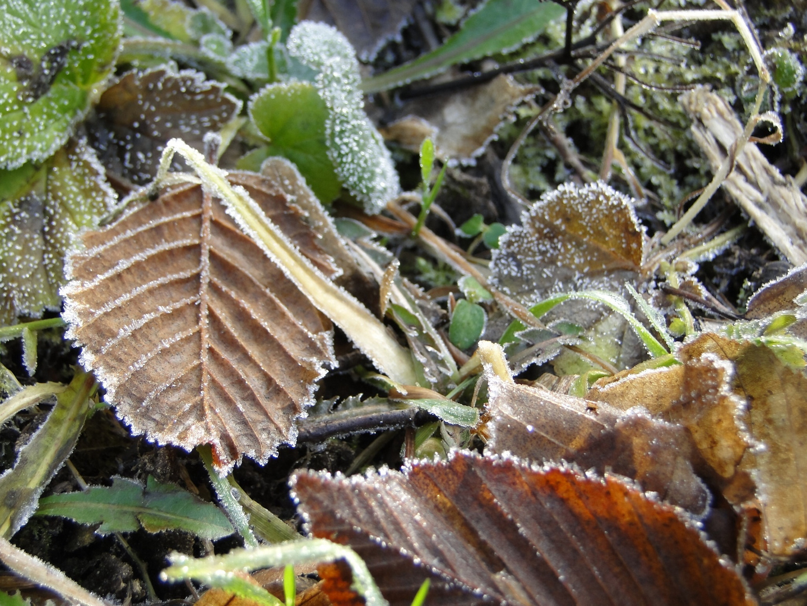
For the log: distance between the brown decaying leaf at [199, 323] and the frosted green leaf at [138, 508]?
Answer: 0.028 meters
For the log: distance between the spot at pixel [384, 101] and the spot at pixel [789, 254]?
Answer: 0.089 meters
For the log: distance between the spot at pixel [625, 109] and the spot at pixel [168, 227]?
Answer: 0.093 meters
